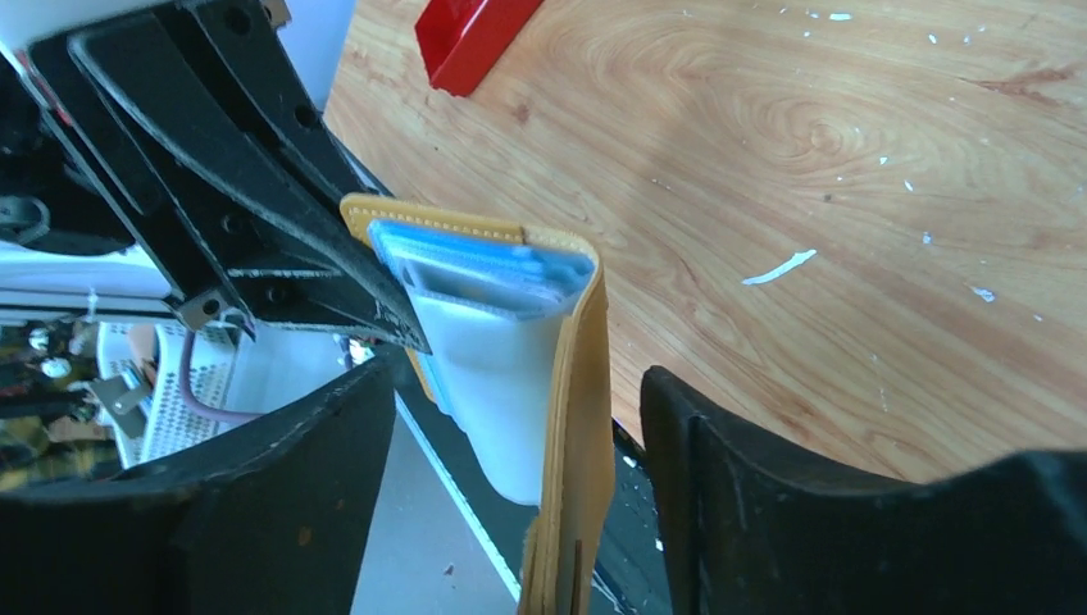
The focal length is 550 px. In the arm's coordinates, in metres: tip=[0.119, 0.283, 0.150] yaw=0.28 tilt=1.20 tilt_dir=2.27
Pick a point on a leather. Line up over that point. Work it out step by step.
Leather: pixel (578, 467)
Spot straight below the gripper: (535, 371)
Error right in the image ~ 0.036 m
Error up in the image ~ -0.021 m
Image right, in the arm's axes = (cos(yaw), sin(yaw)) = (cos(0.28), sin(0.28)) = (0.961, 0.276)
Image up, in the arm's axes = (-sin(yaw), cos(yaw)) = (-0.276, 0.961)
Move = error right * image right + error up * image up = 0.036 * (0.961, 0.276) + (-0.021) * (-0.276, 0.961) = (0.040, -0.010) m
Target = tip + move = (0.119, 0.283) + (0.040, -0.010) = (0.159, 0.273) m
Length of the move = sqrt(0.040**2 + (-0.010)**2) = 0.041 m
Already lined up (within 0.02 m)? 0.041 >= 0.02, so no
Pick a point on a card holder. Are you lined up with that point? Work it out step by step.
Card holder: pixel (504, 278)
Spot straight below the gripper: (535, 371)
Error right in the image ~ 0.008 m (measured in the arm's xy plane; from this camera angle, the point appears left of the landing spot)
Error up in the image ~ 0.023 m
Image right, in the arm's axes = (cos(yaw), sin(yaw)) = (cos(0.28), sin(0.28)) = (0.961, 0.276)
Image up, in the arm's axes = (-sin(yaw), cos(yaw)) = (-0.276, 0.961)
Move = error right * image right + error up * image up = 0.008 * (0.961, 0.276) + 0.023 * (-0.276, 0.961) = (0.001, 0.024) m
Target = tip + move = (0.119, 0.283) + (0.001, 0.024) = (0.120, 0.307) m
Length of the move = sqrt(0.001**2 + 0.024**2) = 0.024 m
Lined up (within 0.02 m)? 0.024 >= 0.02, so no
